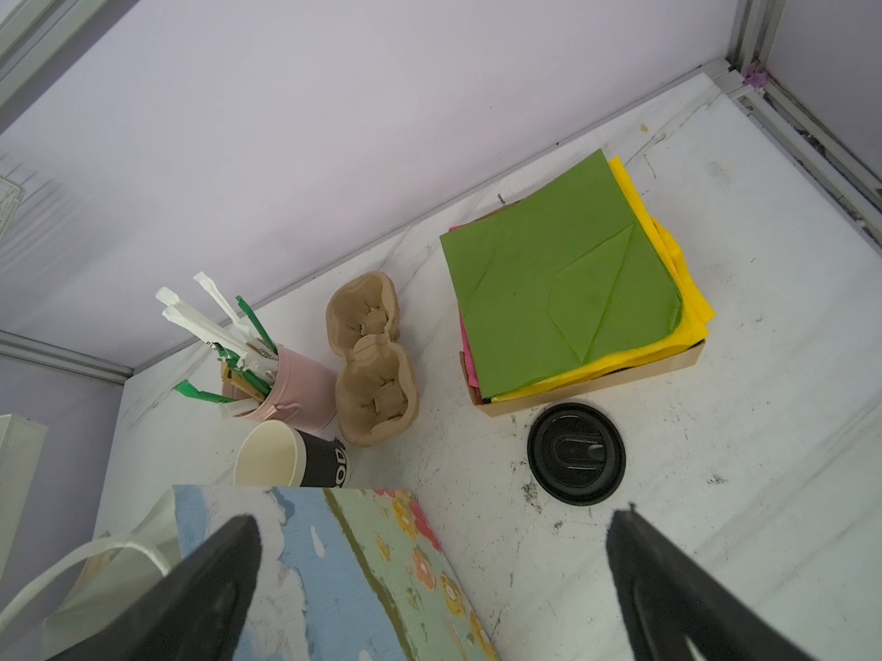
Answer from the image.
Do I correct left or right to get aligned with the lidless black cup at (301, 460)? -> left
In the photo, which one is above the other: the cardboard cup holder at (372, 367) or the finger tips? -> the cardboard cup holder at (372, 367)
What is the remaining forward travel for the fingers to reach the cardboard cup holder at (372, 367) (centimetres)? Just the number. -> 32.4
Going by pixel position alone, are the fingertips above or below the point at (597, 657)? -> above
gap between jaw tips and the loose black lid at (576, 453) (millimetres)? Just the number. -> 301
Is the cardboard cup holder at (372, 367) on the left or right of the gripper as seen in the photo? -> left
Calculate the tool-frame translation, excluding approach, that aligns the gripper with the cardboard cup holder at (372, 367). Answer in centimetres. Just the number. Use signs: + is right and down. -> [-6.5, 16.7]
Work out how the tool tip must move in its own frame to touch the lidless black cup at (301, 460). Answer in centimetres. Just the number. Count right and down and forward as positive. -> [-12.9, 20.7, 22.2]
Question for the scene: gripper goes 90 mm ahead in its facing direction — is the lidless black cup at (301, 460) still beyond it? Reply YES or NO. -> YES
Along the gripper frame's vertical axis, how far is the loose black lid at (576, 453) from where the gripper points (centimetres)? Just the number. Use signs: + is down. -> 17.6
